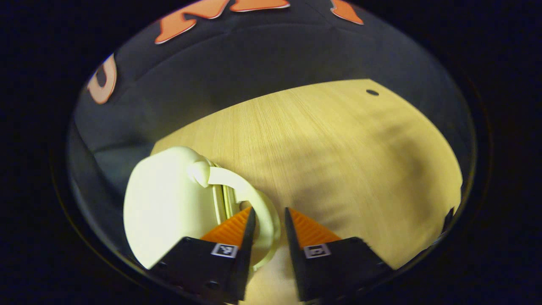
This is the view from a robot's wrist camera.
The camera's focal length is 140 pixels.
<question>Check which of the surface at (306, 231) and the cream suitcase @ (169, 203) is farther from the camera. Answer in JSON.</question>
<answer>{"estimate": "cream suitcase @ (169, 203)"}</answer>
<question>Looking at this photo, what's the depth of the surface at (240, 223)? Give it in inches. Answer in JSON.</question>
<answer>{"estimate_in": 4}</answer>
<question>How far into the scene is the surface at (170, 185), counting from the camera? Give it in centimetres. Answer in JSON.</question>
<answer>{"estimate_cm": 13}</answer>
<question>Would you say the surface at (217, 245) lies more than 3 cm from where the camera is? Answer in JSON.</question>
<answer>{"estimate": true}</answer>
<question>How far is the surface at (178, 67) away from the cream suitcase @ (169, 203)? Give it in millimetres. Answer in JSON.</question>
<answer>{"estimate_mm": 356}</answer>
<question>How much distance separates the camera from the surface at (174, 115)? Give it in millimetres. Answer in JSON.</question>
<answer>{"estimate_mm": 363}</answer>
